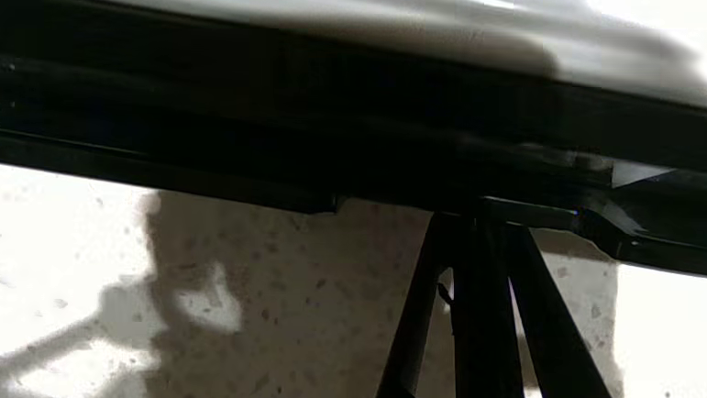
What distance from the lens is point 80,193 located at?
0.15 m

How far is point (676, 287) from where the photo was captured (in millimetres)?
146

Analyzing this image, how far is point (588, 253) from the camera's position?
0.468 ft

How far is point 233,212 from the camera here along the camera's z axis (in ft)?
0.49

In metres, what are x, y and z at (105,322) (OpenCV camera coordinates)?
(-0.062, 0.032, 0.156)

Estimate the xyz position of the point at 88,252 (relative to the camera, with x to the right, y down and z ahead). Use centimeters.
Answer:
(-6.4, 1.3, 15.2)

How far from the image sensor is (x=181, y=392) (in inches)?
6.28

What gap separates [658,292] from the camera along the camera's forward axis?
14.6cm

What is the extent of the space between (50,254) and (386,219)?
0.269 ft

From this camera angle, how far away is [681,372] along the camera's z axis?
0.496ft

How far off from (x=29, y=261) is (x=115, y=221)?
0.02m

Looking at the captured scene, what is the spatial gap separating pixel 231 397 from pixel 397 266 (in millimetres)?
57

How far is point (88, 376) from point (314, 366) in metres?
0.06

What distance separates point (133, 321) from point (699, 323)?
149 millimetres

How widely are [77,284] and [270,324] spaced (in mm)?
48

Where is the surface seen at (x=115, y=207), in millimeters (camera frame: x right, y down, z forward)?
(-56, 3, 149)

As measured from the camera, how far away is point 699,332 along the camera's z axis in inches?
5.85

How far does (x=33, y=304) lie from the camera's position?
0.16 metres
